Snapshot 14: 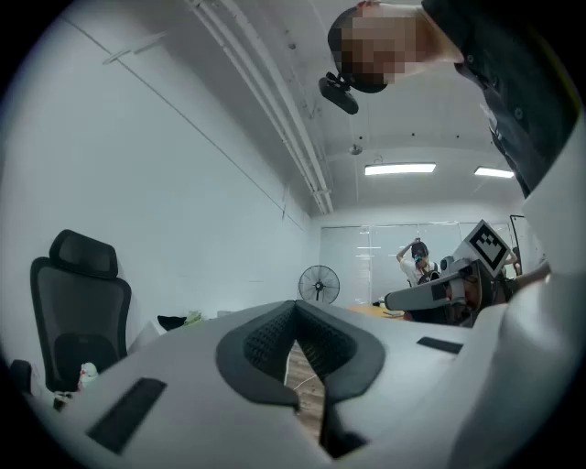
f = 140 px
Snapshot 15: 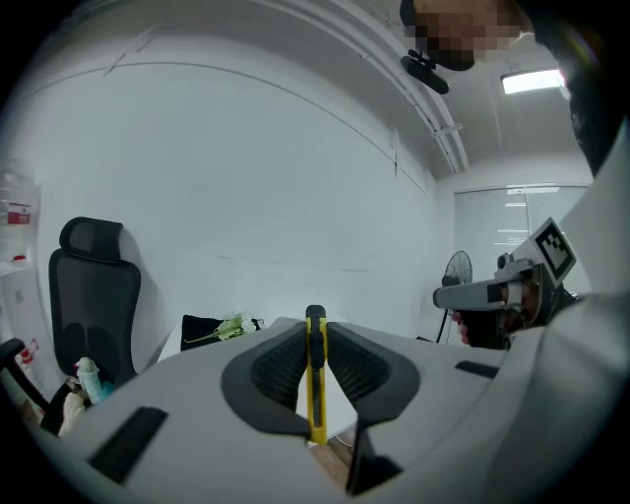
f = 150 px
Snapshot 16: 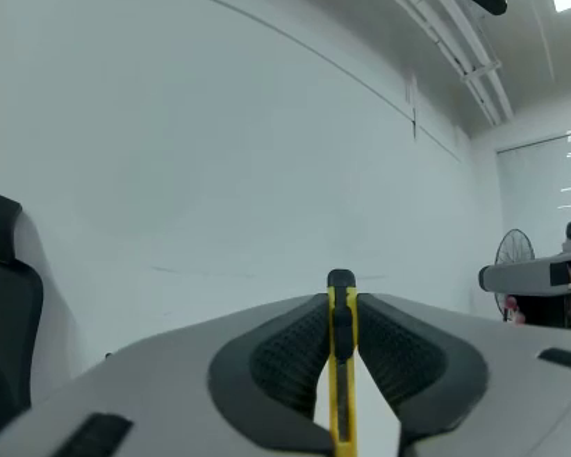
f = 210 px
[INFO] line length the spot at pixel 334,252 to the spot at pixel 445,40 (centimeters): 164
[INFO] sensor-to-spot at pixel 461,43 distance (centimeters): 83
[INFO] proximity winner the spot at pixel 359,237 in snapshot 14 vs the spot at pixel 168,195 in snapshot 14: spot at pixel 168,195 in snapshot 14
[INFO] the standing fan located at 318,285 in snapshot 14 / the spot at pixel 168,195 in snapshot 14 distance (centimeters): 251
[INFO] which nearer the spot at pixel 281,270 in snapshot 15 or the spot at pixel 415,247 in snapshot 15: spot at pixel 281,270 in snapshot 15
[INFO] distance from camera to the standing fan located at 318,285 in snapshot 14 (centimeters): 249
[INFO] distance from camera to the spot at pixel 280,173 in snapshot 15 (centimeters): 70
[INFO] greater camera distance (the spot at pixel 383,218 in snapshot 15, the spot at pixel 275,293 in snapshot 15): spot at pixel 383,218 in snapshot 15
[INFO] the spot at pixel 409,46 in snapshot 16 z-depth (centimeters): 126
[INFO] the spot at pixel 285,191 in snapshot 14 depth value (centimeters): 220
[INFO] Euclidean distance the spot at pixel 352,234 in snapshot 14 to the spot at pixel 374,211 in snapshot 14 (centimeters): 74
